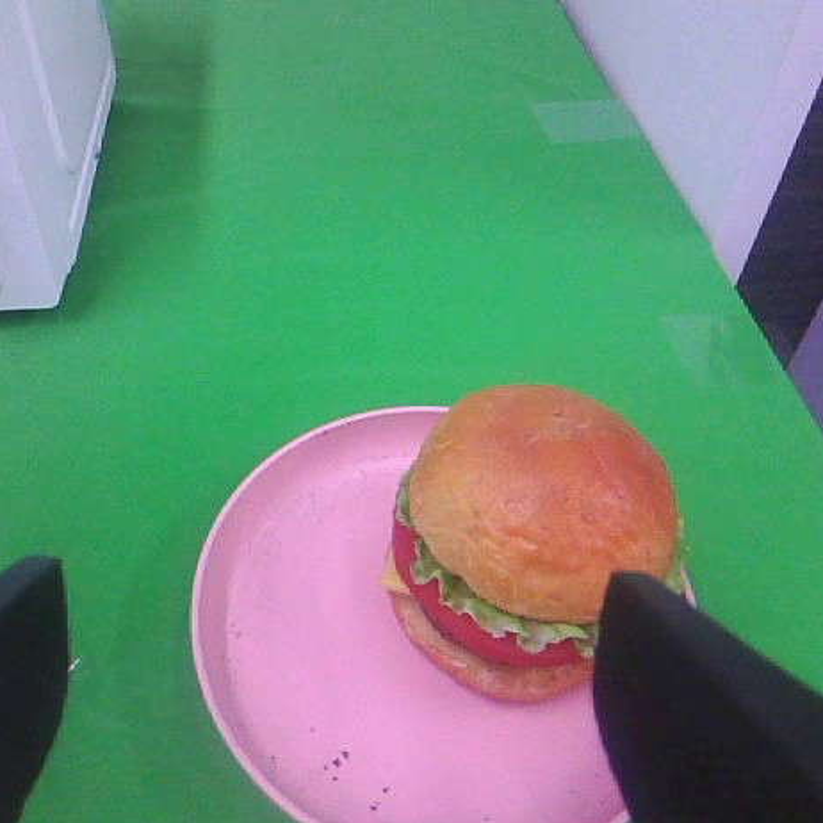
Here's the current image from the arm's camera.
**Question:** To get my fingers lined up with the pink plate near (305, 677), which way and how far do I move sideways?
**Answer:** Left 10 millimeters.

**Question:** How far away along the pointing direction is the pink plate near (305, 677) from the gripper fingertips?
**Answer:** Approx. 194 millimeters.

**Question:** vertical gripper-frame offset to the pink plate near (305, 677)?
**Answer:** Down 162 millimeters.

